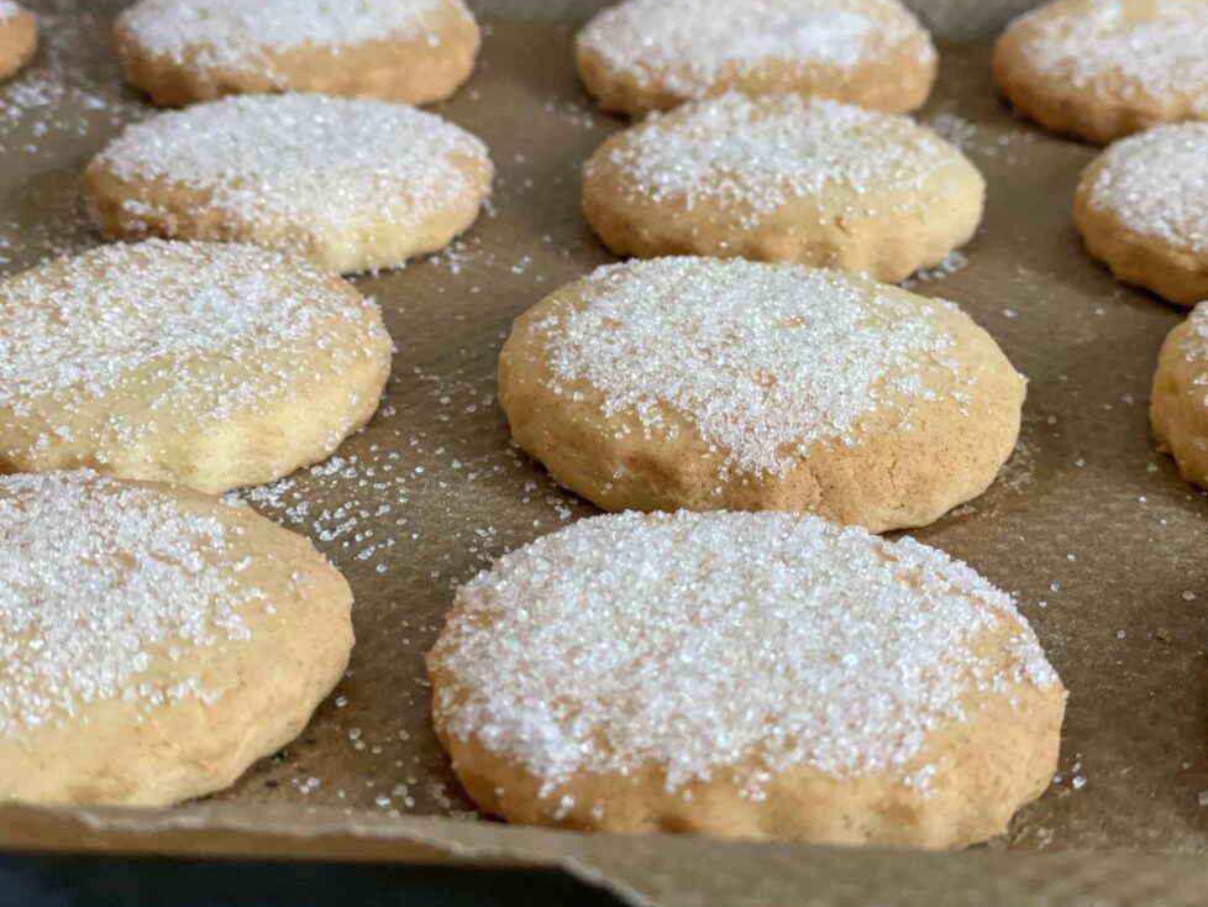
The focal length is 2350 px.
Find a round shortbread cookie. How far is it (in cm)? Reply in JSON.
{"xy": [742, 686], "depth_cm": 23.5}
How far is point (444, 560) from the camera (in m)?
0.27
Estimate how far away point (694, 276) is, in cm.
30.4
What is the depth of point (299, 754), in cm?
24.2
